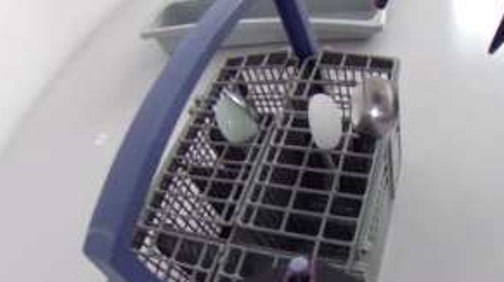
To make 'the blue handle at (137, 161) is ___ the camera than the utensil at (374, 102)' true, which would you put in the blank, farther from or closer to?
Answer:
Closer to.
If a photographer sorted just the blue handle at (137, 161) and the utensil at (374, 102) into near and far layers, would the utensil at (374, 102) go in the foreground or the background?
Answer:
The background.
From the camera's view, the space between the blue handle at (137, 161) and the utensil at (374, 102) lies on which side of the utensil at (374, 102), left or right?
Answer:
Left.
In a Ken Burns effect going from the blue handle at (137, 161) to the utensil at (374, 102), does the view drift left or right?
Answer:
Right.
